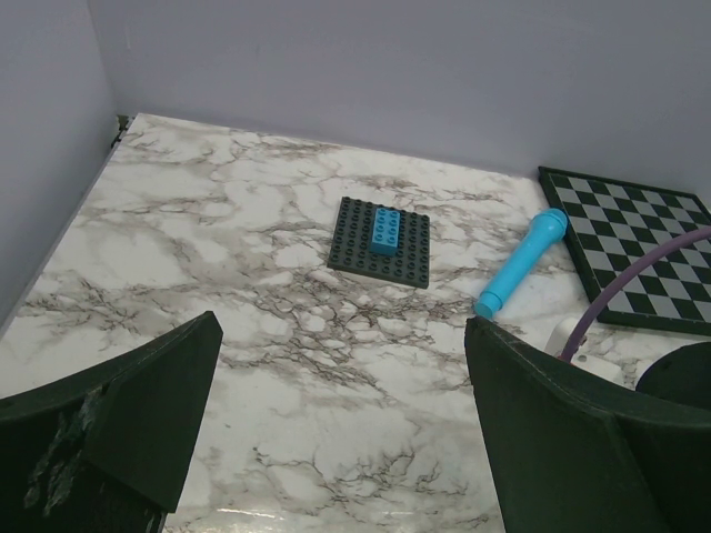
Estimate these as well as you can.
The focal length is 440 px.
Relative to the camera, the dark studded plate at 353,237 sits at a depth of 56.4 cm.
Relative to the camera, the spot at 418,56 sits at a depth of 60.9 cm.
Relative to the camera, the spot at 120,44 sits at a depth of 59.7 cm.
Relative to the camera, the spot at 399,361 sits at a depth of 47.0 cm.
Relative to the camera, the spot at 270,412 sits at a depth of 40.8 cm.
Relative to the camera, the spot at 438,78 sits at a depth of 63.3 cm.
Between the dark studded plate at 353,237 and the spot at 418,56, the distance is 27.8 cm.
